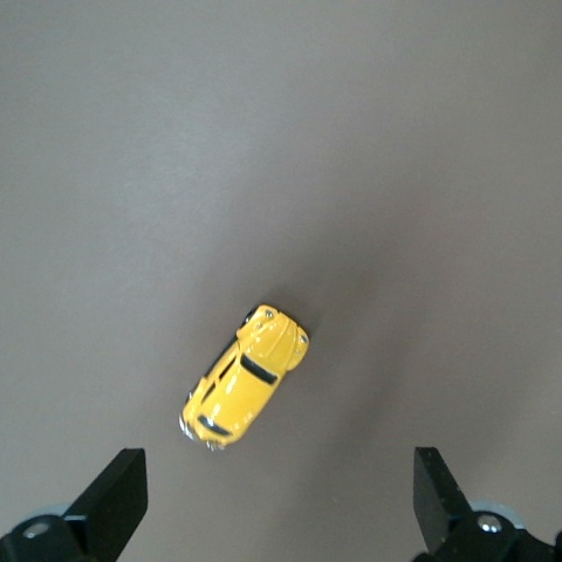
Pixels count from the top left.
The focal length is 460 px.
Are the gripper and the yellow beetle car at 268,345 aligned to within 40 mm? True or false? true
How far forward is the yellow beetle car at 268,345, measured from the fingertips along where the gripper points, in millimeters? 152
